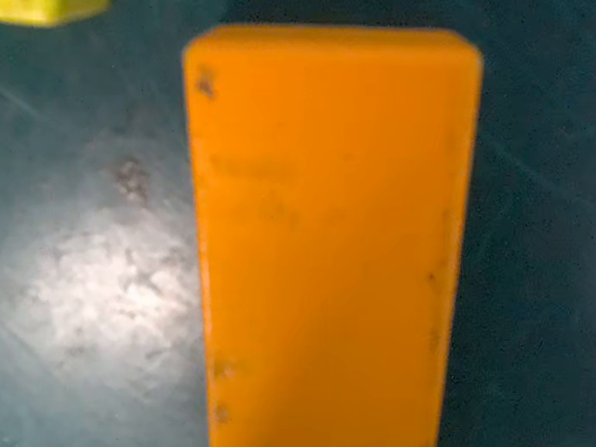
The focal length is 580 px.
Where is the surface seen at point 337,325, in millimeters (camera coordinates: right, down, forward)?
(5, 11, 70)

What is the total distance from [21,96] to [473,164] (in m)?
0.057

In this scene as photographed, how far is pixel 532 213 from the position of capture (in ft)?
0.239

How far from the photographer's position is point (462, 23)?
0.066 meters

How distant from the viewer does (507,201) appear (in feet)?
0.238

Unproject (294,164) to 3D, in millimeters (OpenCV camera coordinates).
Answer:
(0, -6, 62)

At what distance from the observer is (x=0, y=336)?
8.6 cm

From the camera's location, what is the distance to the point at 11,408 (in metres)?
0.091

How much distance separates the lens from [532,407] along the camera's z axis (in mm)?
83

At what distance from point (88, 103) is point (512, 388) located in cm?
6.8

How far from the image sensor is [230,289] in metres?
0.068

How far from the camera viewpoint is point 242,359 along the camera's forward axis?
2.83 inches

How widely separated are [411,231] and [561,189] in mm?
22

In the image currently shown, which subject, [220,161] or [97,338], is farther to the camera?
[97,338]

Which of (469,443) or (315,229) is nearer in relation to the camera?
(315,229)

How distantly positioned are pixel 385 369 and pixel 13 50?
58mm

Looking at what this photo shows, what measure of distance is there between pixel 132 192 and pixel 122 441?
1.54 inches

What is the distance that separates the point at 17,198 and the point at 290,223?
0.128ft

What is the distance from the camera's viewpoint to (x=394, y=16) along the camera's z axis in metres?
0.066

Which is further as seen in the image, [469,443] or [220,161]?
[469,443]

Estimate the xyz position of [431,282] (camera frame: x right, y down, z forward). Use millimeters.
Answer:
(15, 6, 67)
